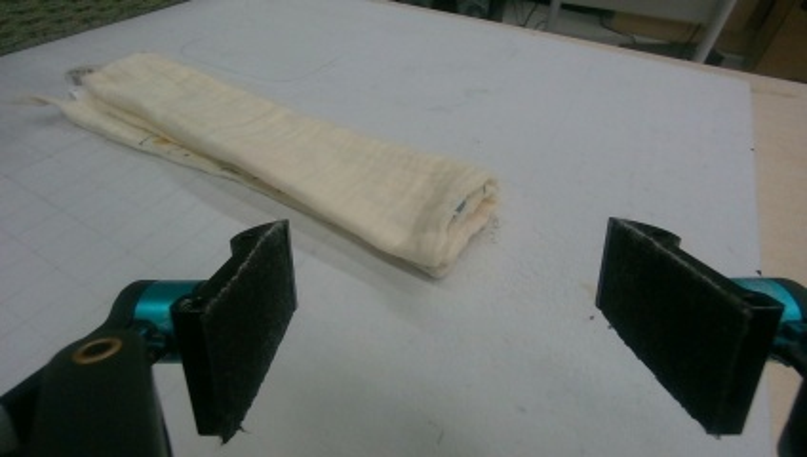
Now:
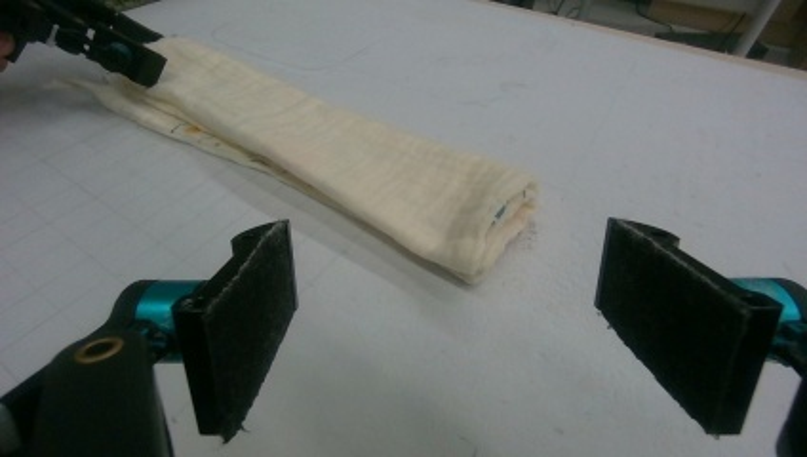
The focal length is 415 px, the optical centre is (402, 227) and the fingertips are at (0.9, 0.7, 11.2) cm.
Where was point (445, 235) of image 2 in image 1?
[410, 231]
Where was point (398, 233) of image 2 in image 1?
[365, 231]
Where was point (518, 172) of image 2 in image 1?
[479, 169]
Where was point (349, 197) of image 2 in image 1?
[317, 199]
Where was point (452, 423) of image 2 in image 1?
[420, 408]
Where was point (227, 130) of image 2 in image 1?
[196, 140]
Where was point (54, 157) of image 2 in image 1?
[18, 172]
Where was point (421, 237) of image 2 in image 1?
[387, 234]
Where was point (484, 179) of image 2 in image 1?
[446, 178]
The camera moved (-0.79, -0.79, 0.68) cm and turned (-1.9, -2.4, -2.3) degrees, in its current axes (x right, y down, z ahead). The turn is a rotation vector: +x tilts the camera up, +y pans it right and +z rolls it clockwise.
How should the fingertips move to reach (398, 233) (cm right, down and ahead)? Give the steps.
Same point in image 1: (365, 231)
Lens distortion: small
Without the rotation = (365, 231) rotated by (1.9, 2.4, 2.3) degrees = (383, 216)
Disparity in y = 216 − 233 = -17 px
Pixels from centre = 216 − 227 = -11 px
Depth = (focal length × move down − pixels from centre × move ahead) / disparity = (415 × (-0.79) − (-11) × 0.68) / (-17) = (-327.85 − (-7.48)) / (-17) = -320.37 / (-17) = 18.8 cm
Right of the camera = (x − centre x) × depth / focal length = (398 − 402) × 18.8 / 415 = -0.2 cm
Down from the camera = (y − centre y) × depth / focal length = (233 − 227) × 18.8 / 415 = 0.3 cm
From the fingertips = (right, down, depth) − fingertips = (-0.2, 0.3, 18.8) − (0.9, 0.7, 11.2) = (-1.1, -0.4, 7.6) cm
Between the fingers? no
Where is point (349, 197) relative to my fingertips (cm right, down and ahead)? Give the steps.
Same point in image 1: (317, 199)
Lens distortion: small
Without the rotation = (317, 199) rotated by (1.9, 2.4, 2.3) degrees = (336, 182)
Disparity in y = 182 − 197 = -15 px
Pixels from centre = 182 − 227 = -45 px
Depth = (focal length × move down − pixels from centre × move ahead) / disparity = (415 × (-0.79) − (-45) × 0.68) / (-15) = (-327.85 − (-30.6)) / (-15) = -297.25 / (-15) = 19.8 cm
Right of the camera = (x − centre x) × depth / focal length = (349 − 402) × 19.8 / 415 = -2.5 cm
Down from the camera = (y − centre y) × depth / focal length = (197 − 227) × 19.8 / 415 = -1.4 cm
From the fingertips = (right, down, depth) − fingertips = (-2.5, -1.4, 19.8) − (0.9, 0.7, 11.2) = (-3.4, -2.1, 8.6) cm
Between the fingers? no
